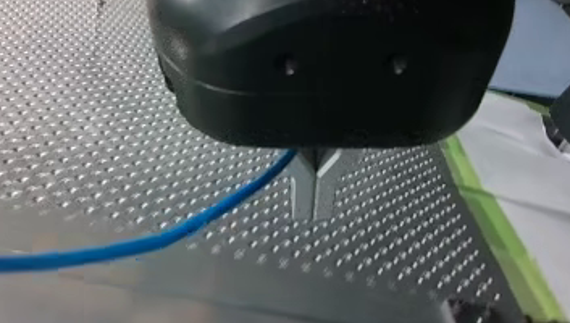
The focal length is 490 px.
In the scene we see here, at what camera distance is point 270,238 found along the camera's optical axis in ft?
1.44

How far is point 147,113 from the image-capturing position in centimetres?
55.6

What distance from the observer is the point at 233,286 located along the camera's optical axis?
0.38m

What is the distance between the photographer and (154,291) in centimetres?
35.2

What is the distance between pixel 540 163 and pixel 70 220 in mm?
709

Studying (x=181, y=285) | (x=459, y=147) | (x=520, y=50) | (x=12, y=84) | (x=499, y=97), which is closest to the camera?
(x=181, y=285)

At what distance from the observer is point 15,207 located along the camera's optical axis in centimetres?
38.0

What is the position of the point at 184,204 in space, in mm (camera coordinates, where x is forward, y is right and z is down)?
(445, -91, 39)

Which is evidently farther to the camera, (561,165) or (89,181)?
(561,165)

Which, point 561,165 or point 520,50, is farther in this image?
point 520,50

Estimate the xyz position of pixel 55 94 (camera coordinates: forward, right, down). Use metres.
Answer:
(0.533, -0.248, -0.072)

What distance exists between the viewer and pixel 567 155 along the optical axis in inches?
36.25

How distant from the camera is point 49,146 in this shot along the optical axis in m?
0.46

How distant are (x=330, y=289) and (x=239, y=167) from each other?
17.6cm

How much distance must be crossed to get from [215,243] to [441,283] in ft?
0.71

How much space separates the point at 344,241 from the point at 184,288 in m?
0.17

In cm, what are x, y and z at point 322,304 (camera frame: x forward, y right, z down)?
(39.1, 3.0, 11.5)

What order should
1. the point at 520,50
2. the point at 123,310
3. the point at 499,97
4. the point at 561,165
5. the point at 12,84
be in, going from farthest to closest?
the point at 520,50 → the point at 499,97 → the point at 561,165 → the point at 12,84 → the point at 123,310

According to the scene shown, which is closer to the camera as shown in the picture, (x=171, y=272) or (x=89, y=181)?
(x=171, y=272)

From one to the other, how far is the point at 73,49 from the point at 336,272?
44.7 centimetres

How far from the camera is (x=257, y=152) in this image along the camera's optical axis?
55.5cm

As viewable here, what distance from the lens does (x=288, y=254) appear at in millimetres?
428

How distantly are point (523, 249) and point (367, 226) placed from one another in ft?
0.63
